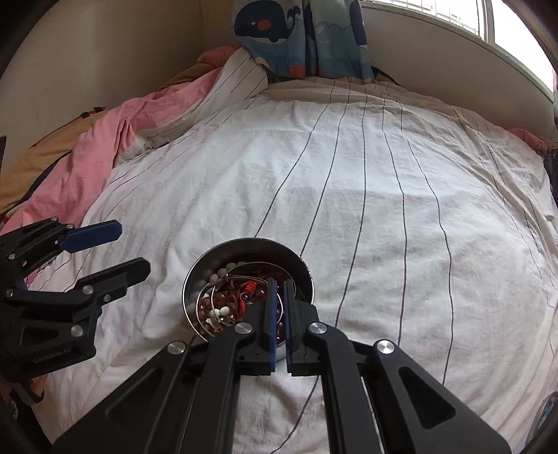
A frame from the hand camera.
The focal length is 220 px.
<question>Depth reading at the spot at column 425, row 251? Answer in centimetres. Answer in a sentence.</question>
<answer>The camera sees the spot at column 425, row 251 at a depth of 18.7 cm.</answer>
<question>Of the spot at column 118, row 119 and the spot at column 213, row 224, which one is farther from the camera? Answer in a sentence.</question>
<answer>For the spot at column 213, row 224 versus the spot at column 118, row 119, the deeper object is the spot at column 118, row 119.</answer>
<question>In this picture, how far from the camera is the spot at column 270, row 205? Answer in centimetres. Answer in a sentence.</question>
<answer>The scene depth at the spot at column 270, row 205 is 25.1 cm.</answer>
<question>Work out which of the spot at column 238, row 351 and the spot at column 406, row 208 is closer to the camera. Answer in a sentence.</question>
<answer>The spot at column 238, row 351 and the spot at column 406, row 208 differ in depth, and the closer of them is the spot at column 238, row 351.</answer>
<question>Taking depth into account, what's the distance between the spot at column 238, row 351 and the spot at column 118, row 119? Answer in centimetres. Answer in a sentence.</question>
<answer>Going straight from the spot at column 238, row 351 to the spot at column 118, row 119 covers 51.2 cm.</answer>
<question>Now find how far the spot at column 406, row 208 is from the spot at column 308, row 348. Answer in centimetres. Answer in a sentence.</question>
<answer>Between the spot at column 308, row 348 and the spot at column 406, row 208, the distance is 23.3 cm.</answer>
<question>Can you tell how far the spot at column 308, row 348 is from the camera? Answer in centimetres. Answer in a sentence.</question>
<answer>In this image, the depth of the spot at column 308, row 348 is roughly 7.1 cm.</answer>
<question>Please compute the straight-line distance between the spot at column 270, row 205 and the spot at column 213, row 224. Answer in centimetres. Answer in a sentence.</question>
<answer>In the real scene, the spot at column 270, row 205 and the spot at column 213, row 224 are separated by 7.0 cm, point to point.</answer>
